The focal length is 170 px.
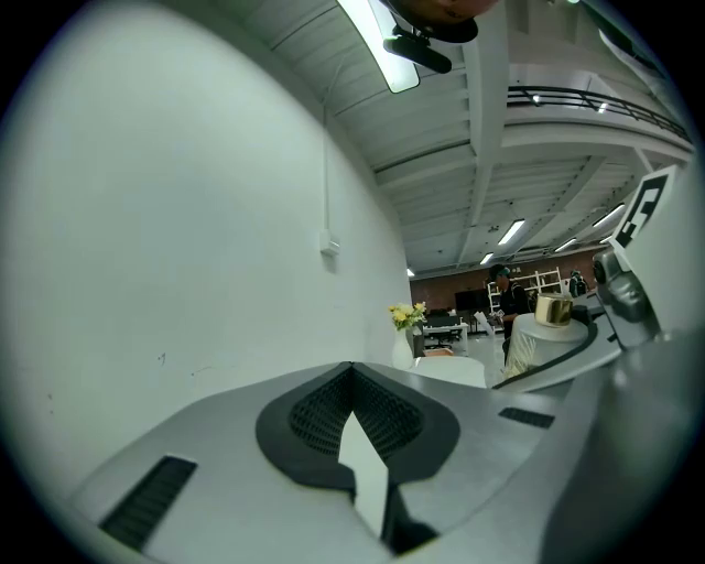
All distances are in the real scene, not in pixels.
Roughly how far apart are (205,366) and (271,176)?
22.03 inches

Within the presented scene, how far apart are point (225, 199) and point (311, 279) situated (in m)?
0.356

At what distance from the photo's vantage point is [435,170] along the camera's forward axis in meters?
1.404

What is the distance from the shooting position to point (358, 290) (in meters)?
0.877

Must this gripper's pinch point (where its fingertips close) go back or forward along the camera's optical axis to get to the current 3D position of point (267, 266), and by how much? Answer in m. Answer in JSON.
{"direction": "forward", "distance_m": 0.317}

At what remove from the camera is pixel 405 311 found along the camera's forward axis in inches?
29.75

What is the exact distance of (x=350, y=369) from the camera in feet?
0.336

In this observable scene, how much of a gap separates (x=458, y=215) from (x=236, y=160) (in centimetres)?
323.4

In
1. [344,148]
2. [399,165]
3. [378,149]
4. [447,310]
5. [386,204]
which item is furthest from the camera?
[447,310]

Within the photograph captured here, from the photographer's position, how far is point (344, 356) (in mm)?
672

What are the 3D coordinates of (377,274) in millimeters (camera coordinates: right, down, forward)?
(177, -53, 1168)

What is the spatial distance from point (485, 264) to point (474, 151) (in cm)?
384.7

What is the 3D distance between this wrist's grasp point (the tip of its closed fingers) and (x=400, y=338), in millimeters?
701

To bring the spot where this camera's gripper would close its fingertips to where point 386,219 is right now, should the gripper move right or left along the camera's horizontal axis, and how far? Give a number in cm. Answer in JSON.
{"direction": "right", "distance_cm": 34.6}

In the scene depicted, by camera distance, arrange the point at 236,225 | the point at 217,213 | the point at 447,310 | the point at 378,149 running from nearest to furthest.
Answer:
the point at 217,213 → the point at 236,225 → the point at 378,149 → the point at 447,310

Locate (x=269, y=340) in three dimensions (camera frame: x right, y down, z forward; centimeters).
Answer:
(-21.7, 15.4, 39.7)

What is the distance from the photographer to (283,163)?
51.2 cm

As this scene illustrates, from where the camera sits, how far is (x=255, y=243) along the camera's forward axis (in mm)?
400

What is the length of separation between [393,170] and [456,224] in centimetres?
202.6

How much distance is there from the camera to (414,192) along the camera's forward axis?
2.003 metres

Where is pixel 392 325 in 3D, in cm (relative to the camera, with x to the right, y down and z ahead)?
(33.2, 35.6, 132.5)

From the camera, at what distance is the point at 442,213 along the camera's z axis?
2490 mm

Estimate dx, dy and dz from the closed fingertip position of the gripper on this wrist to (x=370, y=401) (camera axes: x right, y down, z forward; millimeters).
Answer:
(2, 12, -30)

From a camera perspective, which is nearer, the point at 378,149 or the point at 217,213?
the point at 217,213

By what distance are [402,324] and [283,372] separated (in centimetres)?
54.3

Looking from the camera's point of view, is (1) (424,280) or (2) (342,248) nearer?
(2) (342,248)

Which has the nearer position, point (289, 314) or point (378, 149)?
point (289, 314)
